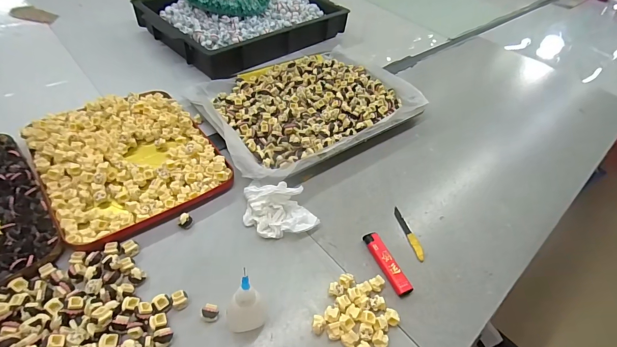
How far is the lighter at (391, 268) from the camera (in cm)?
38.1
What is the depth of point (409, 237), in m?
0.418
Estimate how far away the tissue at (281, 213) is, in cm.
40.3
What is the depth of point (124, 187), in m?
0.423
